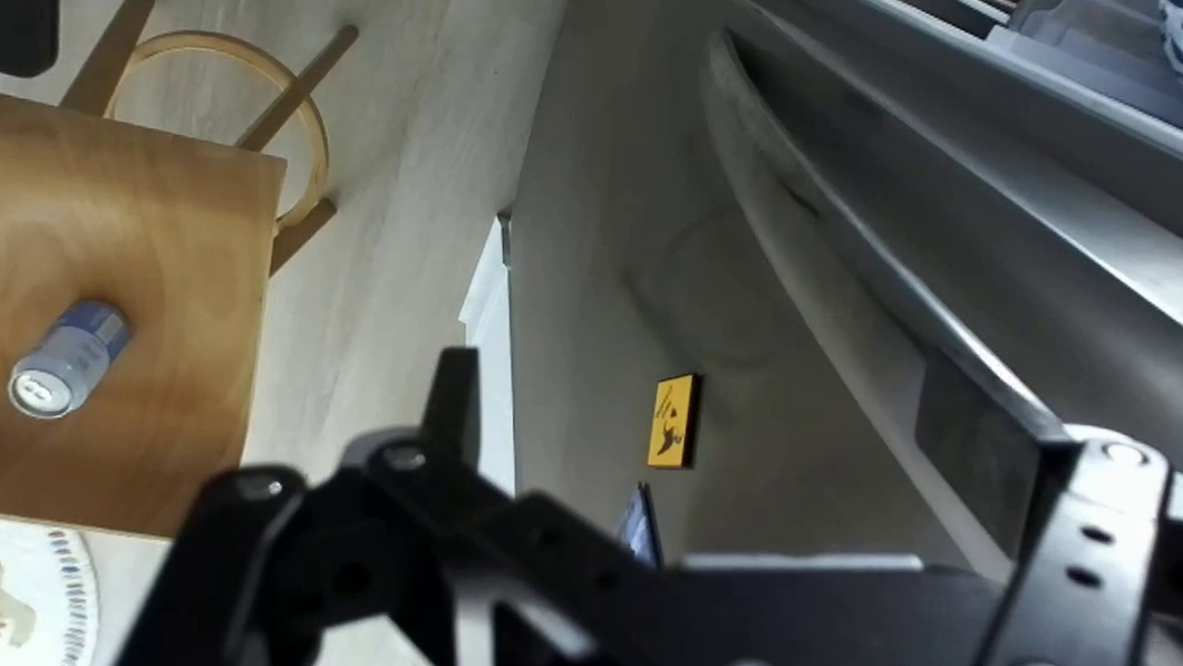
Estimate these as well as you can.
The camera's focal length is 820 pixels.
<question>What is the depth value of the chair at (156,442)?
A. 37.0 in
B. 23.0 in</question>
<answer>A.</answer>
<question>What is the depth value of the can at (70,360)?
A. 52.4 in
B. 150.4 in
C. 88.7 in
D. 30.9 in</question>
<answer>D.</answer>
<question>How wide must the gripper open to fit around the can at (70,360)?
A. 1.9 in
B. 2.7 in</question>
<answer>B.</answer>
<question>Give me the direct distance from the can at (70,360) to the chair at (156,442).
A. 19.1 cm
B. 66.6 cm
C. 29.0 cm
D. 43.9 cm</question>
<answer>A.</answer>
